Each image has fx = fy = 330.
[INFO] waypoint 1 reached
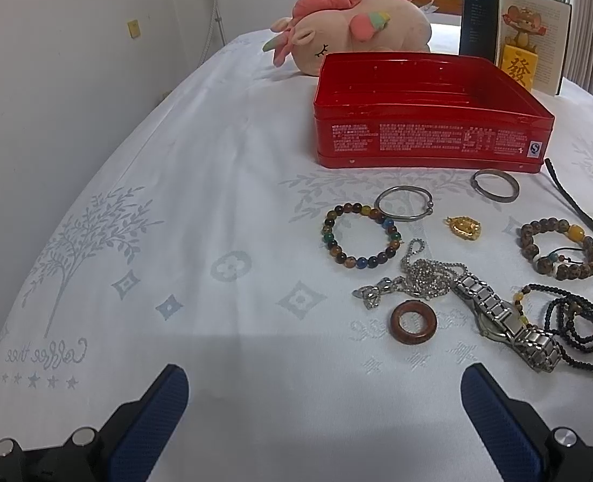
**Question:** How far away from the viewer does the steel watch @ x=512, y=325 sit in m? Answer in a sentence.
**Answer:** I'd say 0.170 m.

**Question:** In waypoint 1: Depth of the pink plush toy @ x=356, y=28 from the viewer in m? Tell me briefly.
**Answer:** 0.471 m or so.

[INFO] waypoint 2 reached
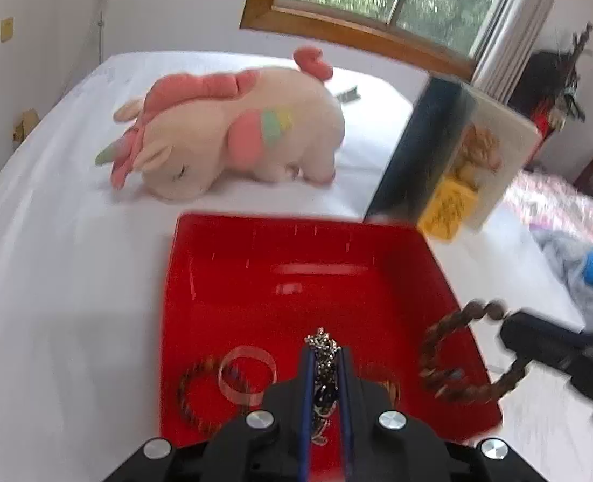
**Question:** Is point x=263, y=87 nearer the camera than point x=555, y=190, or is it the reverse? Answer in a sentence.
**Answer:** Point x=263, y=87 is closest.

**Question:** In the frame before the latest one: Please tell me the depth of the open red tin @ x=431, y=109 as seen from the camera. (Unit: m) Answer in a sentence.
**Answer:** The camera is 0.268 m from the open red tin @ x=431, y=109.

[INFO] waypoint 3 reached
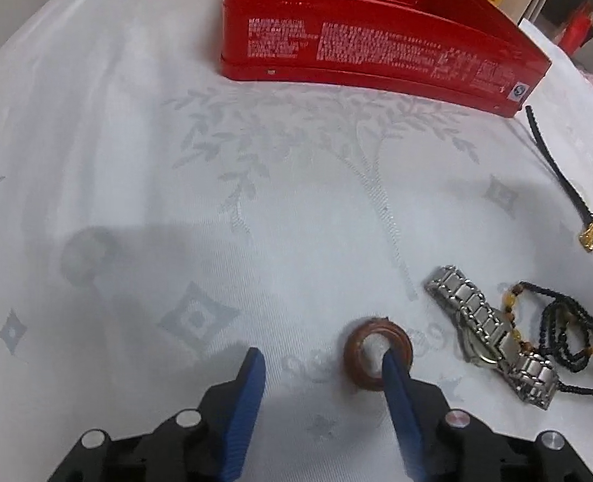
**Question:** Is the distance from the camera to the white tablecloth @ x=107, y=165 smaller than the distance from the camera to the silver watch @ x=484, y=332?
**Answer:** no

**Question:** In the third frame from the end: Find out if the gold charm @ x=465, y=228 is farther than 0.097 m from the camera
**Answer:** yes

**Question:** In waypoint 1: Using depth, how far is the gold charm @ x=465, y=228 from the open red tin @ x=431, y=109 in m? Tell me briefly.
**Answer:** About 0.115 m.

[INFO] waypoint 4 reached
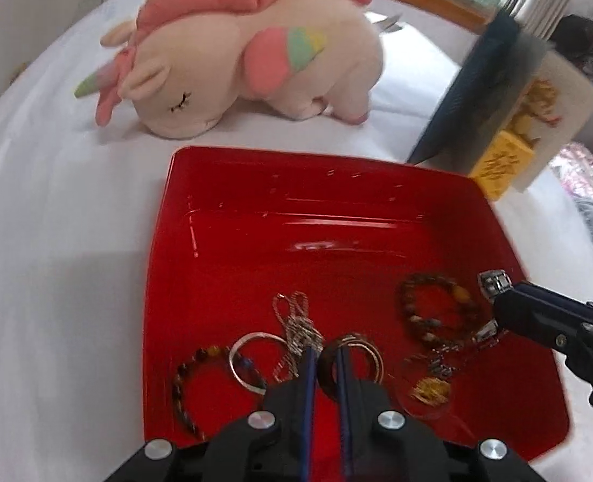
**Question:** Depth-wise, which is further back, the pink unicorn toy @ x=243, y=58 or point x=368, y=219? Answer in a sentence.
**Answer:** My answer is point x=368, y=219.

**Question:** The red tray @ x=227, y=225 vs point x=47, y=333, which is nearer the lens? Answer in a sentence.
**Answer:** That's point x=47, y=333.

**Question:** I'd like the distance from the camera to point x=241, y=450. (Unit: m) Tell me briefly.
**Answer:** Close to 0.066 m.

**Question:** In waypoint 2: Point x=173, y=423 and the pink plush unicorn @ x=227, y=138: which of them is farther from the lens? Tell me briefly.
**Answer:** The pink plush unicorn @ x=227, y=138.

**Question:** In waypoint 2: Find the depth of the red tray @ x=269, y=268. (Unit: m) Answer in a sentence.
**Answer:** I'd estimate 0.352 m.

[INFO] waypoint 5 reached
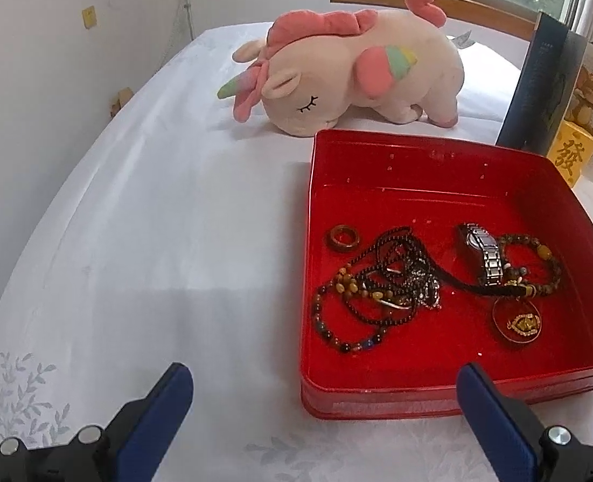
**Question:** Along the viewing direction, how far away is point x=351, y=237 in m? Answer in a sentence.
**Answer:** Its depth is about 0.290 m.

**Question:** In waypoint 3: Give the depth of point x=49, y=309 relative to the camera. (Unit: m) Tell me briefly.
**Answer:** Around 0.123 m.

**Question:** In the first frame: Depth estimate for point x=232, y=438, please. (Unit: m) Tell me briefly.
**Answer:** 0.162 m from the camera.

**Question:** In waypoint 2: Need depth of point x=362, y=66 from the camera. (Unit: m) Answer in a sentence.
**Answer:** I'd say 1.730 m.

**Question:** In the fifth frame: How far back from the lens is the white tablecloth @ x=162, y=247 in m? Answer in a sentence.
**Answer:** The camera is 0.295 m from the white tablecloth @ x=162, y=247.

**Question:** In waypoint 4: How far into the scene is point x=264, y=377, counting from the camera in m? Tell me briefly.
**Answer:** 0.195 m, roughly.

